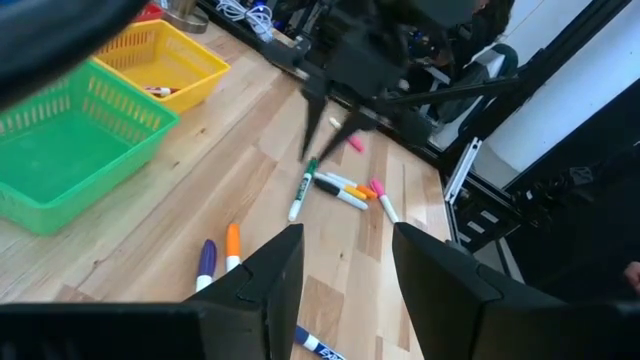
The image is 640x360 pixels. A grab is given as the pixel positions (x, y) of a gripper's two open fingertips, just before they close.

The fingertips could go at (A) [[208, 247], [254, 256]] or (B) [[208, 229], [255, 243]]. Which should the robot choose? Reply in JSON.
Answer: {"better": "B", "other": "blocked"}

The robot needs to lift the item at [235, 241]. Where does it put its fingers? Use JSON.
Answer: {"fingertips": [[231, 218], [231, 278]]}

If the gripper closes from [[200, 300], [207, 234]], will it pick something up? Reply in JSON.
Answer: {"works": true}

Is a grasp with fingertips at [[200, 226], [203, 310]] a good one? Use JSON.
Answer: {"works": true}

